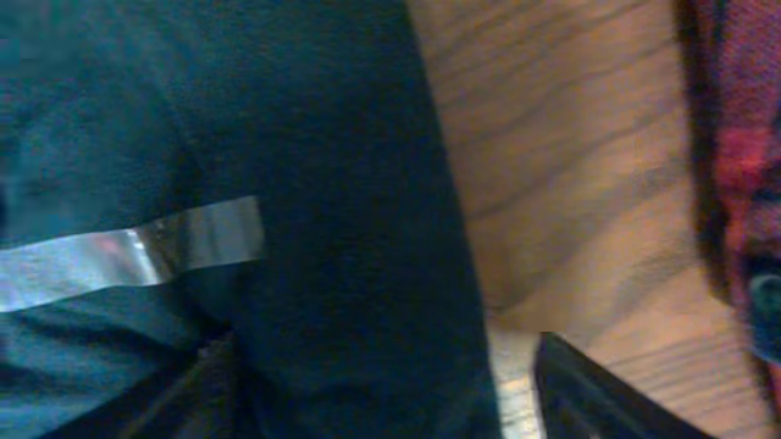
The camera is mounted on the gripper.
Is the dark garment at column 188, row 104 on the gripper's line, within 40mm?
No.
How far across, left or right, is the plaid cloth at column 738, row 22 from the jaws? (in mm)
Right by 76mm.
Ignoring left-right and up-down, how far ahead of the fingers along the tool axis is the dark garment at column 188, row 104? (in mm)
Around 18mm.
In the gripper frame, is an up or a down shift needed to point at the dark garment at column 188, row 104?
Up.
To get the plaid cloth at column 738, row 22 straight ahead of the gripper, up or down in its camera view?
Up.
